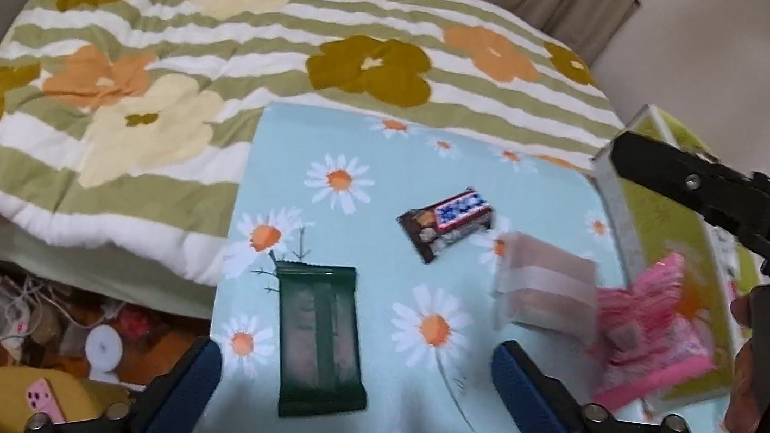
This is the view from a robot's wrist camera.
Which side of the pale pink wafer pack, left or right as the camera sees it, would you poke so that it slides closer to the dark green packet at (319, 340)?
A. right B. left
A.
Suppose a robot must pull the pale pink wafer pack, not push it, so it ends up further off-centre in the image. Which side of the pale pink wafer pack should the gripper hold, right or left?
A. left B. right
B.
